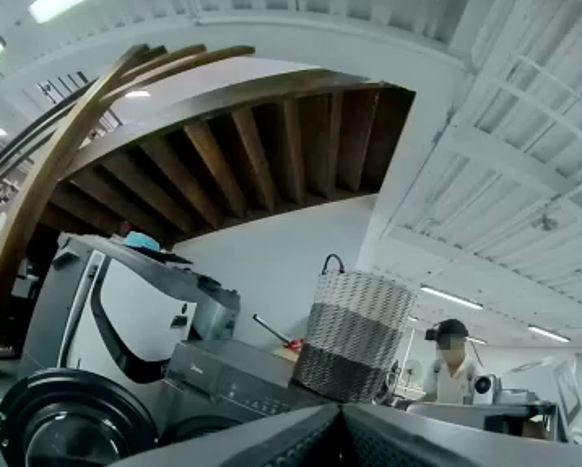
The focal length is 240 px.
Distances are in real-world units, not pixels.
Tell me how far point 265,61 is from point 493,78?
4.020ft

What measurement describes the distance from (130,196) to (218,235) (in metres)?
0.84

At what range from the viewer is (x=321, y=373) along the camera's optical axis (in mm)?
675

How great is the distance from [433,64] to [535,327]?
522.5cm

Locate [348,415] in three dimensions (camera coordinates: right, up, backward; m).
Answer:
(0.022, -0.074, -0.081)

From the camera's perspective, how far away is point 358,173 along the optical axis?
6.949ft

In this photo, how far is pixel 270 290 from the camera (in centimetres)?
217.0

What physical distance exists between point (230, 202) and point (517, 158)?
7.221ft

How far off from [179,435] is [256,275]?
1654 millimetres

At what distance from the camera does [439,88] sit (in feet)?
3.66

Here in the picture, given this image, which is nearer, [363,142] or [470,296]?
[363,142]

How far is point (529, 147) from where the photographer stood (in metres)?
1.23

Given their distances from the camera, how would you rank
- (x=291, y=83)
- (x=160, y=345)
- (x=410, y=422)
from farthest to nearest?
(x=291, y=83)
(x=160, y=345)
(x=410, y=422)

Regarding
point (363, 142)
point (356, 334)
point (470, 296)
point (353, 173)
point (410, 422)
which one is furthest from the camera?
point (470, 296)

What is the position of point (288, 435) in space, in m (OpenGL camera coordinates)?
(-0.004, -0.071, -0.070)

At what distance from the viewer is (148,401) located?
0.87 meters

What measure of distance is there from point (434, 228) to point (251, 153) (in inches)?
87.67

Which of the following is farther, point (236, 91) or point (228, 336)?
point (228, 336)

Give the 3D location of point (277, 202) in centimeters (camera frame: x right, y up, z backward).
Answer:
(-13.5, 30.0, -242.9)

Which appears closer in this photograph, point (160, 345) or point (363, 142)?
point (160, 345)

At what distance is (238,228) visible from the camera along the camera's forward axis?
7.842 feet

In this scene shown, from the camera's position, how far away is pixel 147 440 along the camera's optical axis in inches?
20.92

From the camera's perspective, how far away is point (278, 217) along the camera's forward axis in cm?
239.9
